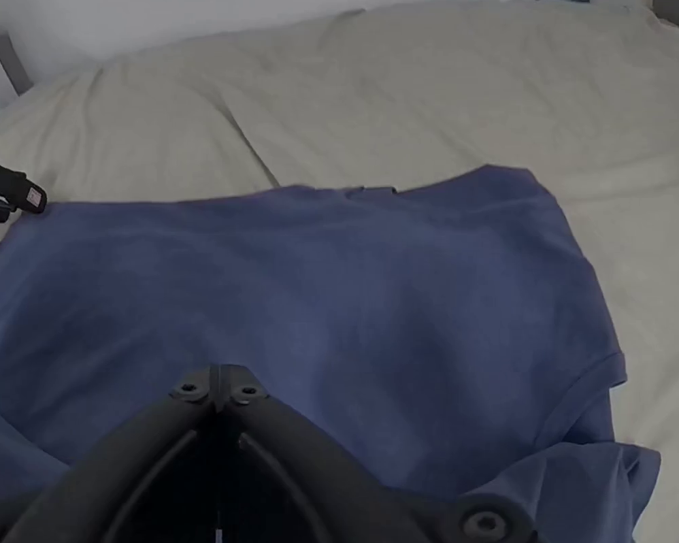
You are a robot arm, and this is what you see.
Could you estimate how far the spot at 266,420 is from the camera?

Approx. 8.6 centimetres.

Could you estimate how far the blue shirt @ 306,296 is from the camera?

Approx. 27.2 centimetres.

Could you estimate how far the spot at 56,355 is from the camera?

Approx. 24.0 centimetres.

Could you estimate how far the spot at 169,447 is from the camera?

Approx. 7.2 centimetres.

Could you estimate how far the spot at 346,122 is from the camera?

Approx. 44.4 centimetres.

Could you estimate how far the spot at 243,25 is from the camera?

Approx. 92.3 centimetres.

